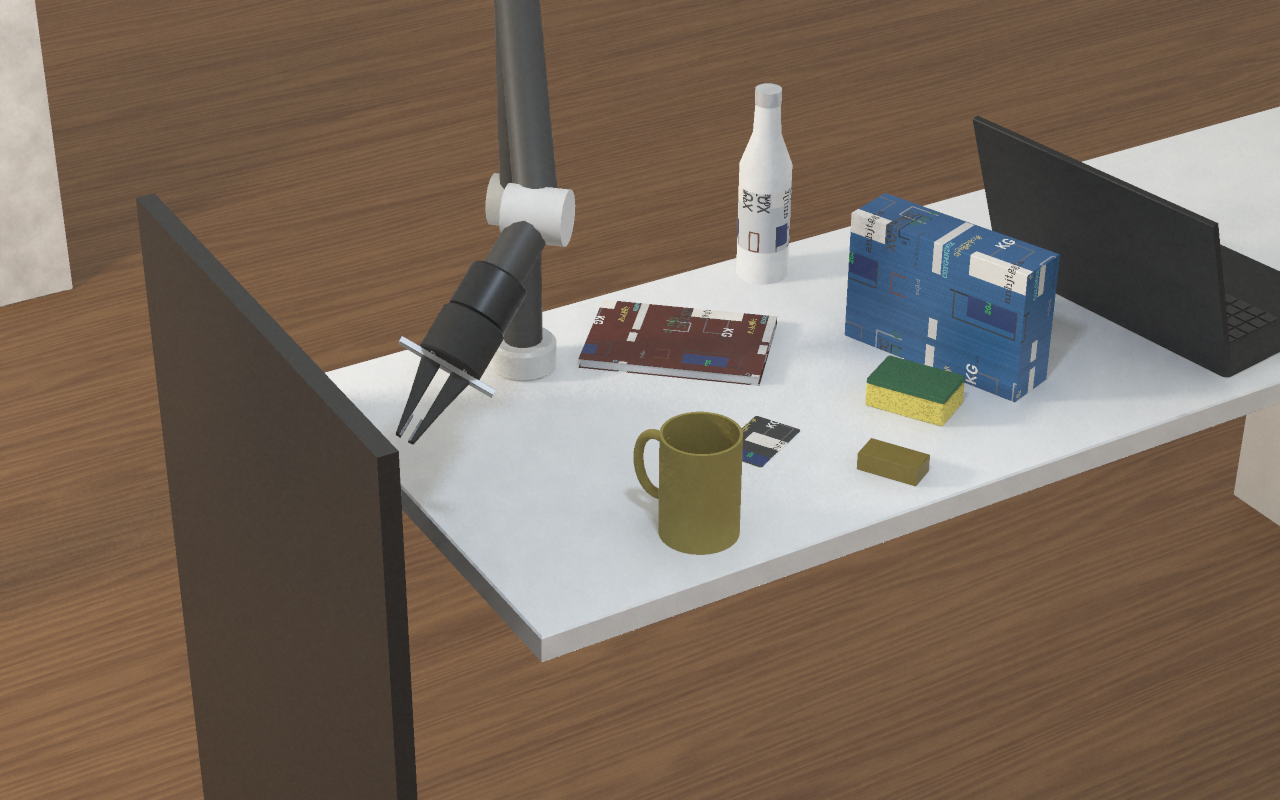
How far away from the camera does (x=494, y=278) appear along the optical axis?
221.9 cm

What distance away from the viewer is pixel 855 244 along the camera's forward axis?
2.609m

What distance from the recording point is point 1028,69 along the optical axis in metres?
4.911

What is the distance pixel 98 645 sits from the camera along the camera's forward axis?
3.234m

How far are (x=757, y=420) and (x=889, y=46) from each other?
2.634 meters

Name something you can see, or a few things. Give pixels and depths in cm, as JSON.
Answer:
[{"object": "box", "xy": [951, 295], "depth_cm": 254.9}, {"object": "mug", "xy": [696, 481], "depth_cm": 226.5}]

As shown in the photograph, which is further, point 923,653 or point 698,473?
point 923,653

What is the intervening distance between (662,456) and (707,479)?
0.163 feet

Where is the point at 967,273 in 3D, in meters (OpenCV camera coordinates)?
(0.343, -0.133, 2.523)

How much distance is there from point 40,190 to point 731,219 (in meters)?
1.206

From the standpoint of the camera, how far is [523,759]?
9.965ft

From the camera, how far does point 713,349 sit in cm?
262.1

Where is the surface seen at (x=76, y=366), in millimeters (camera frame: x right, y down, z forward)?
(-904, -54, 3866)

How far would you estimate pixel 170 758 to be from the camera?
3.035m

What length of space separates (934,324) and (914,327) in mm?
28

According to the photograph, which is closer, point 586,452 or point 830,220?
point 586,452

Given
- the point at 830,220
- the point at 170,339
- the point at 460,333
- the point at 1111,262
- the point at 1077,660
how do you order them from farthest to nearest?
the point at 830,220
the point at 1077,660
the point at 1111,262
the point at 170,339
the point at 460,333

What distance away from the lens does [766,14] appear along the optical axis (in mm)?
5154
